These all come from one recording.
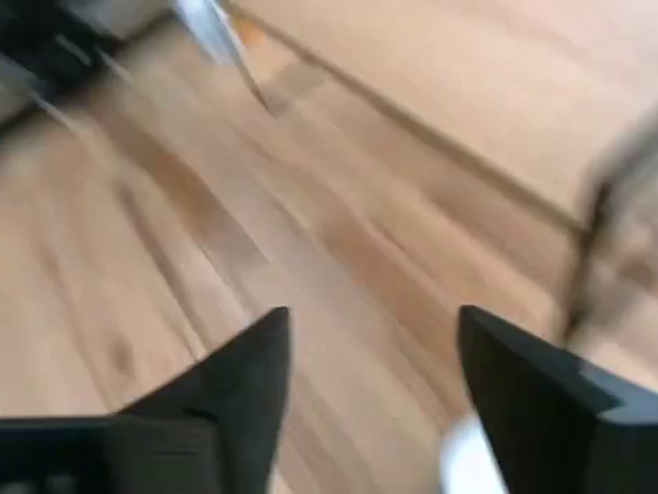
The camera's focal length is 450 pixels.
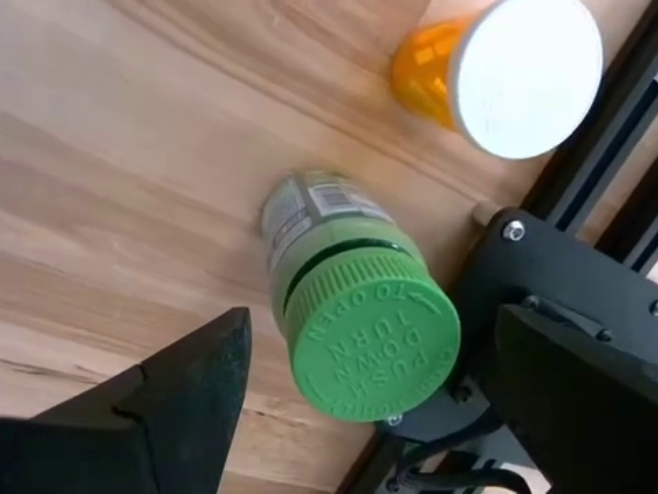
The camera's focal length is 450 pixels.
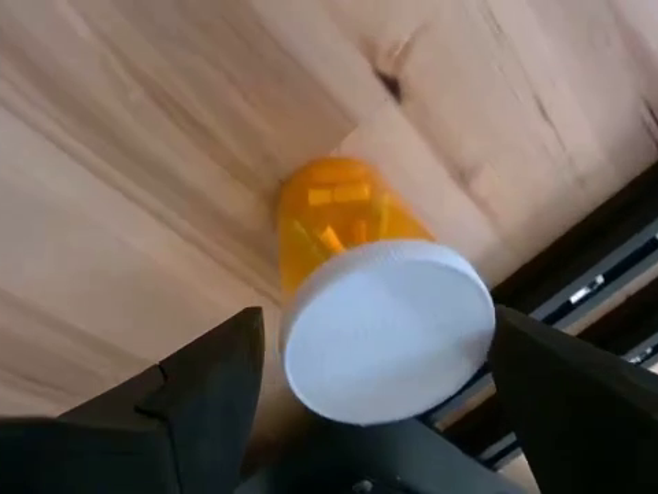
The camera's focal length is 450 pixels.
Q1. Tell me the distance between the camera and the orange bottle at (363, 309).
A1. 0.084 m

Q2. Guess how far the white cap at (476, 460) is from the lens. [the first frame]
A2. 0.272 m

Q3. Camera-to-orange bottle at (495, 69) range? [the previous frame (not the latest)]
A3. 0.120 m

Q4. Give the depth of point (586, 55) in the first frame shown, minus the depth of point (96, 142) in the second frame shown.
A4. 0.058 m

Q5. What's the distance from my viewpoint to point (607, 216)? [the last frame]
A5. 0.157 m

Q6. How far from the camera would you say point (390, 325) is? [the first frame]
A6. 0.332 m

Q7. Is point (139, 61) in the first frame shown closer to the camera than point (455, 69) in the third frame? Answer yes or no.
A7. no

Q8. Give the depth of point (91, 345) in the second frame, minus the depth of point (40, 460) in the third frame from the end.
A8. 0.163 m

